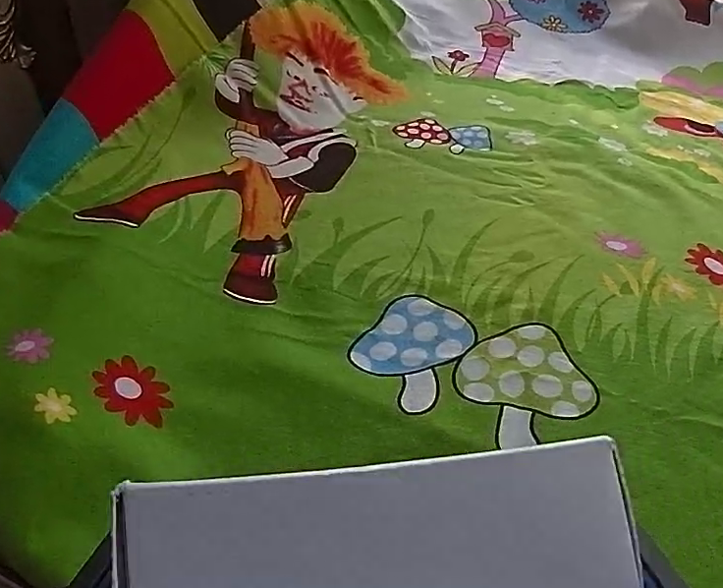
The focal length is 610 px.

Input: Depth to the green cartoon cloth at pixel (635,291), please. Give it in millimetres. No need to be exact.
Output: 272
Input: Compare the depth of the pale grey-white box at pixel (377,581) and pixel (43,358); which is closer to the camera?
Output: pale grey-white box at pixel (377,581)
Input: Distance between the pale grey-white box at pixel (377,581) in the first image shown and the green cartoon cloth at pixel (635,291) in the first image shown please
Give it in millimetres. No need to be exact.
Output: 236
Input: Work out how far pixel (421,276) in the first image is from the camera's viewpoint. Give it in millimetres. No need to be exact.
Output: 284
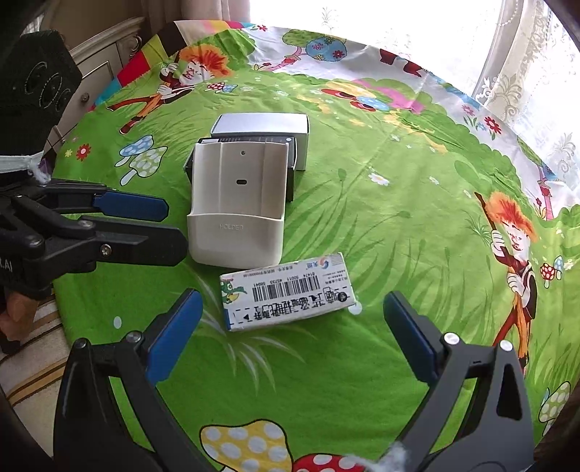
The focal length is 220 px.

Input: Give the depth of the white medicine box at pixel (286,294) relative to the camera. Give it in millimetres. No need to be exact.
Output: 117
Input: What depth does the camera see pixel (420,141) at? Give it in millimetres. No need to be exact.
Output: 252
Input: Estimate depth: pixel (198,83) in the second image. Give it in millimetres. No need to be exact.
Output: 336
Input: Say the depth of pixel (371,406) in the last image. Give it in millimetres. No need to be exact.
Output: 101
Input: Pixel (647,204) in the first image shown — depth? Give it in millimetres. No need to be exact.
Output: 325
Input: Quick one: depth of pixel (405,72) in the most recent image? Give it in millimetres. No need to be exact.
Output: 337
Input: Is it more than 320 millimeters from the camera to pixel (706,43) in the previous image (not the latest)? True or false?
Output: true
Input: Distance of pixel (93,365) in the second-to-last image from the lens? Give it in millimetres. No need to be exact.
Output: 226
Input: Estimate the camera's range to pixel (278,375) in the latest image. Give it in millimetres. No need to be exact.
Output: 113
